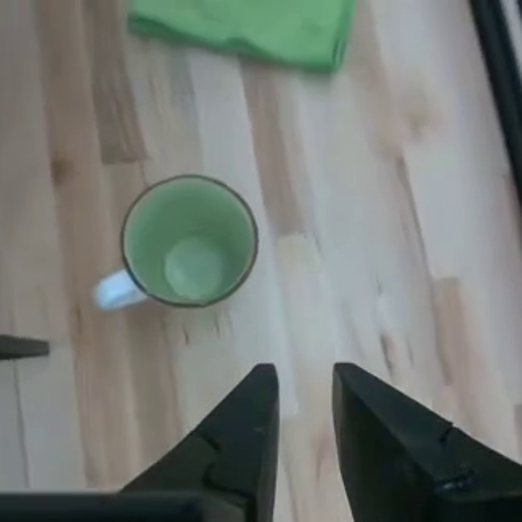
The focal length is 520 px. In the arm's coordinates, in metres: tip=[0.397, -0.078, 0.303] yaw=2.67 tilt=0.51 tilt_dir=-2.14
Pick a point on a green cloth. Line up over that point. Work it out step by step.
Green cloth: pixel (286, 31)
Spot straight below the gripper: (246, 373)
Error right in the picture ~ 0.034 m
Error up in the picture ~ 0.299 m
Picture right, in the arm's axes = (cos(yaw), sin(yaw)) = (cos(2.67), sin(2.67)) = (-0.891, 0.454)
Picture up, in the arm's axes = (-sin(yaw), cos(yaw)) = (-0.454, -0.891)
Move = error right * picture right + error up * picture up = 0.034 * (-0.891, 0.454) + 0.299 * (-0.454, -0.891) = (-0.166, -0.251) m
Target = tip + move = (0.397, -0.078) + (-0.166, -0.251) = (0.231, -0.329) m
Distance to move = sqrt((-0.166)**2 + (-0.251)**2) = 0.301 m
Already lined up (within 0.02 m)? 0.301 >= 0.02, so no
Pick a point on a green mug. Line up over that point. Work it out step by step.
Green mug: pixel (190, 235)
Spot straight below the gripper: (246, 373)
Error right in the picture ~ -0.046 m
Error up in the picture ~ 0.111 m
Picture right, in the arm's axes = (cos(yaw), sin(yaw)) = (cos(2.67), sin(2.67)) = (-0.891, 0.454)
Picture up, in the arm's axes = (-sin(yaw), cos(yaw)) = (-0.454, -0.891)
Move = error right * picture right + error up * picture up = -0.046 * (-0.891, 0.454) + 0.111 * (-0.454, -0.891) = (-0.009, -0.120) m
Target = tip + move = (0.397, -0.078) + (-0.009, -0.120) = (0.388, -0.198) m
Distance to move = sqrt((-0.009)**2 + (-0.120)**2) = 0.120 m
Already lined up (within 0.02 m)? 0.120 >= 0.02, so no
